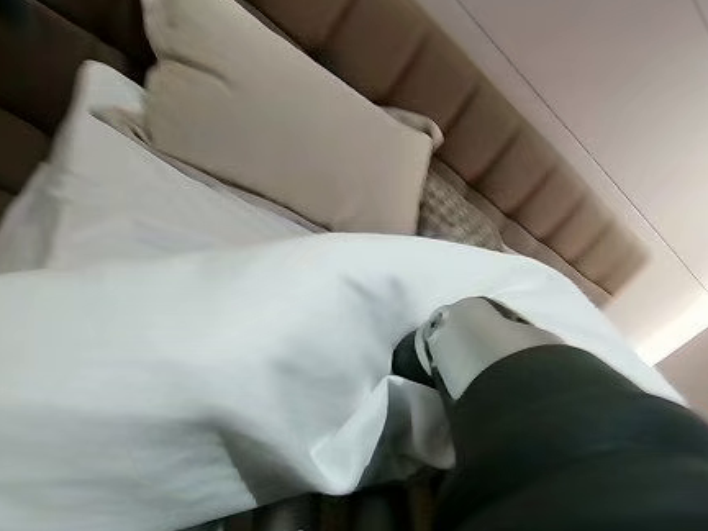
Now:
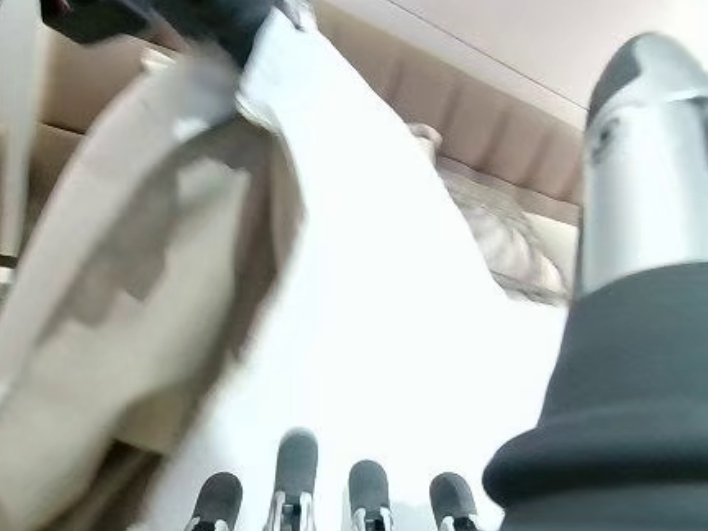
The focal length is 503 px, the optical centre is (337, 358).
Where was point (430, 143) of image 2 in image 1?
[431, 142]
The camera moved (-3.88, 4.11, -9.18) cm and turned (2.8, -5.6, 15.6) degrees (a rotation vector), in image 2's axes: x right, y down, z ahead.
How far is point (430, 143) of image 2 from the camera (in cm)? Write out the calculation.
In image 1: (431, 142)
Lens distortion: small
Without the rotation = (431, 142) rotated by (-2.8, 5.6, -15.6) degrees = (421, 143)
Disparity in x = 421 − 430 = -9 px, too small to triangulate
Depth ≈ 124.9 cm
